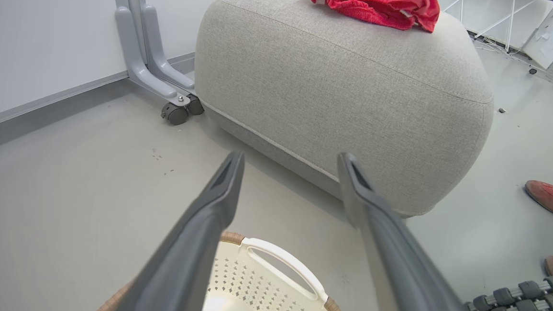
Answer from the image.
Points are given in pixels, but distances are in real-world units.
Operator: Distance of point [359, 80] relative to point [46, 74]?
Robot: Approximately 62.2 centimetres.
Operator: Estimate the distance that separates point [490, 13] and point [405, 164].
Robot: Approximately 380.4 centimetres.
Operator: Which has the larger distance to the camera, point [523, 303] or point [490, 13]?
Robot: Point [490, 13].
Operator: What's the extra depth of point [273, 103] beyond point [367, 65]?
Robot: Approximately 8.6 centimetres.
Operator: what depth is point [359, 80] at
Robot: Approximately 33.7 centimetres.
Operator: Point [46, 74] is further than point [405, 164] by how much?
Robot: Approximately 12.0 centimetres.
